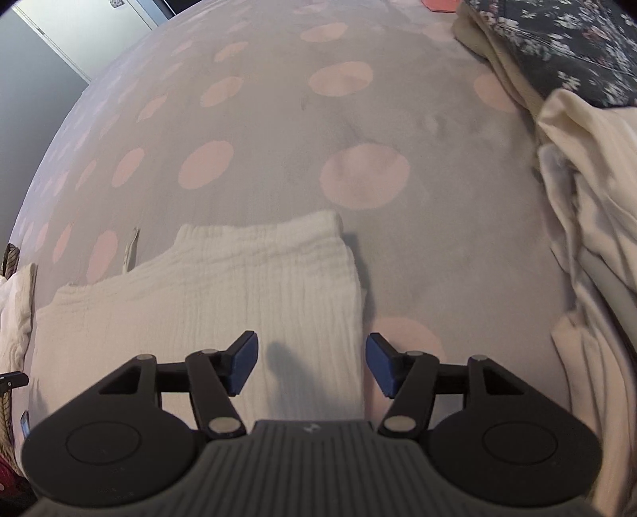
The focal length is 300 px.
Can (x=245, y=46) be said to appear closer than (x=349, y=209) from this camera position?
No

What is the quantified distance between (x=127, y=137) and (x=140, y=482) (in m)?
0.573

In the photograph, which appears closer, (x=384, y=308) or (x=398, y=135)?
(x=384, y=308)

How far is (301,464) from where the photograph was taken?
0.151ft

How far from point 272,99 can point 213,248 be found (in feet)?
0.650

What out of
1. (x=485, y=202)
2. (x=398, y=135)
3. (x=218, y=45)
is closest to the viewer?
(x=485, y=202)

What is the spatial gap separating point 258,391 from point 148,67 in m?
0.875

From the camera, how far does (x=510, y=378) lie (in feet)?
0.230

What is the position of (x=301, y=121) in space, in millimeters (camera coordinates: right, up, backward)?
(-13, 149, -277)

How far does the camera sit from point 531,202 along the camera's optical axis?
17.6cm

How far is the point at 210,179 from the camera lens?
0.947 ft

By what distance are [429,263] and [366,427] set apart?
0.152 m

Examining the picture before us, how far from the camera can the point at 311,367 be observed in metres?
0.187

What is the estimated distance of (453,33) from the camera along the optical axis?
27.1 centimetres

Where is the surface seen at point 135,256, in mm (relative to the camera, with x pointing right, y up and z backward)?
(-198, 13, -288)

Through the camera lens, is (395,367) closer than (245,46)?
Yes

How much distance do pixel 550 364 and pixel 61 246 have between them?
2.127 feet

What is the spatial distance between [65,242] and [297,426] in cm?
53.8

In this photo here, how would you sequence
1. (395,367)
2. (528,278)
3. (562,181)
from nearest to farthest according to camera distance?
(395,367)
(562,181)
(528,278)

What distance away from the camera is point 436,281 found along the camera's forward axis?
0.182 meters

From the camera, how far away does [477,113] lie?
21.7 cm

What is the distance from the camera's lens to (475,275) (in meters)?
0.175

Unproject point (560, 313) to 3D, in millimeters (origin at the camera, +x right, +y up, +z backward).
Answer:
(162, -30, -145)
